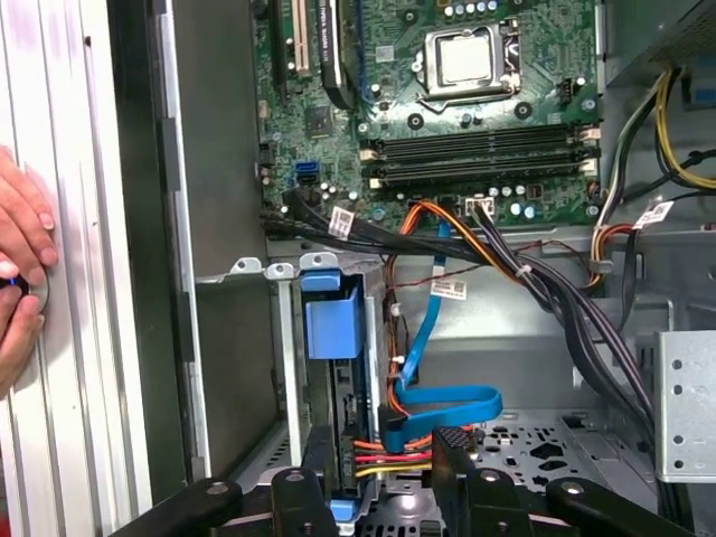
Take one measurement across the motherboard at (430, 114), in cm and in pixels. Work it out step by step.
Actual size ≈ 24.5 cm
Edges: (257, 114), (599, 114)
Size in pixels = 599 − 257 = 342 px
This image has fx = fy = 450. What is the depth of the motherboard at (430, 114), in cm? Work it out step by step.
Distance = focal length × actual size / size in pixels = 450 × 24.5 / 342 = 32.2 cm
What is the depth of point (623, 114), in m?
0.31
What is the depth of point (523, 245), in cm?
32.3
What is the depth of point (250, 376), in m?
0.31
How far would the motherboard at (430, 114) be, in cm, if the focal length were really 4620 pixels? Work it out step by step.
Distance = focal length × actual size / size in pixels = 4620 × 24.5 / 342 = 331.0 cm
